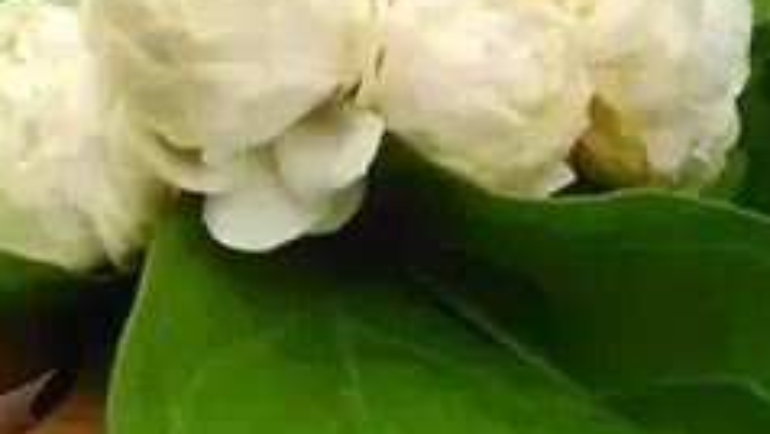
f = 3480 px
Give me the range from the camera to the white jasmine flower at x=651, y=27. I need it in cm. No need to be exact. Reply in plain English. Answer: Somewhere near 40 cm.
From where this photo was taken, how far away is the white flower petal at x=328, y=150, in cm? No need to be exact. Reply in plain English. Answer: 40 cm or so.
